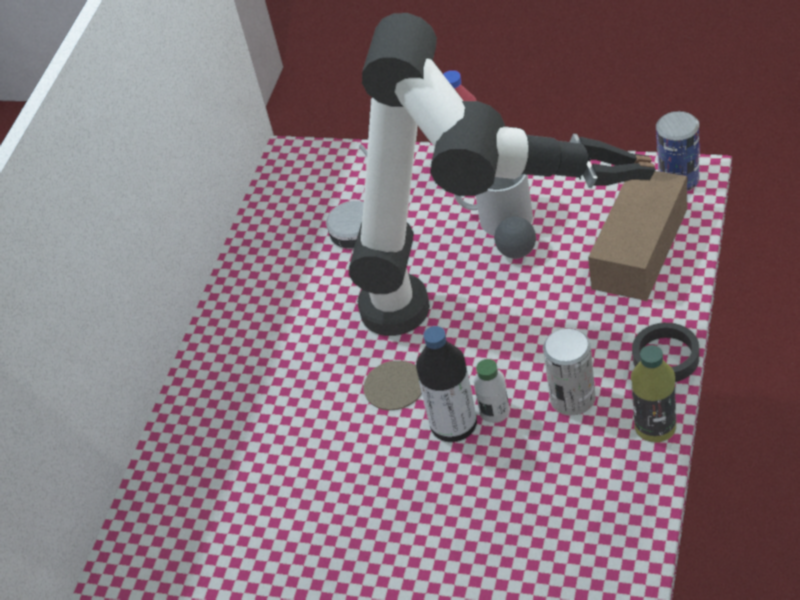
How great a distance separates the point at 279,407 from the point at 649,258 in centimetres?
59.8

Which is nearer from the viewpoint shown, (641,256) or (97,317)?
(97,317)

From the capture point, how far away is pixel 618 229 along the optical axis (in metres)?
2.273

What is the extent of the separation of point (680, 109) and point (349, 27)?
40.02 inches

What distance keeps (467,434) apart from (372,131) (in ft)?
1.502

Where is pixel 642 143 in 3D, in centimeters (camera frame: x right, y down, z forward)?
(60.8, -39.3, 373.3)

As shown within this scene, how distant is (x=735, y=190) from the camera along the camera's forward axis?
3.570m

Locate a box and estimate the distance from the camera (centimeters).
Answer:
(638, 235), 225.8 centimeters

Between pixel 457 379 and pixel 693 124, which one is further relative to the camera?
pixel 693 124

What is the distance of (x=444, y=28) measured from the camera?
13.707ft

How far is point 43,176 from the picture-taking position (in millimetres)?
1912

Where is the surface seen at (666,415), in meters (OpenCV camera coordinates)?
(0.366, 0.159, 2.045)

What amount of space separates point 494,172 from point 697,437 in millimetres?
1404

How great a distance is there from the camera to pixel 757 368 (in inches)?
126.02

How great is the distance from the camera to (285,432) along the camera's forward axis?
2203 mm

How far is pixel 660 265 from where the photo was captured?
7.520 ft

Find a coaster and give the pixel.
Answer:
[392,385]

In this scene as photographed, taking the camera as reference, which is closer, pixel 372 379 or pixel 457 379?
pixel 457 379

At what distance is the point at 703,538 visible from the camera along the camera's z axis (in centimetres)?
294.0
